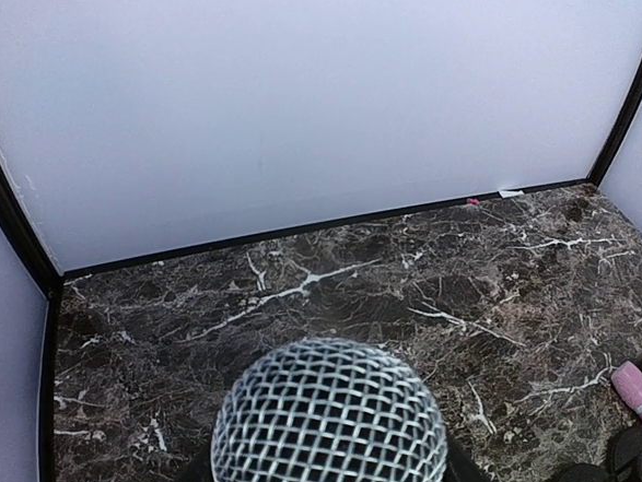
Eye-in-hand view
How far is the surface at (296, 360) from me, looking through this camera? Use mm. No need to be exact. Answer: ~70 millimetres
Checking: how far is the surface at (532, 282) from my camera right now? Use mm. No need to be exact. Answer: ~512 millimetres
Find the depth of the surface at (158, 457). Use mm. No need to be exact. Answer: ~313 millimetres
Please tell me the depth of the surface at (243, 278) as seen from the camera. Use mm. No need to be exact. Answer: ~489 millimetres
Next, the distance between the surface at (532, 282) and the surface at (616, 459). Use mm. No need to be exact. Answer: ~294 millimetres
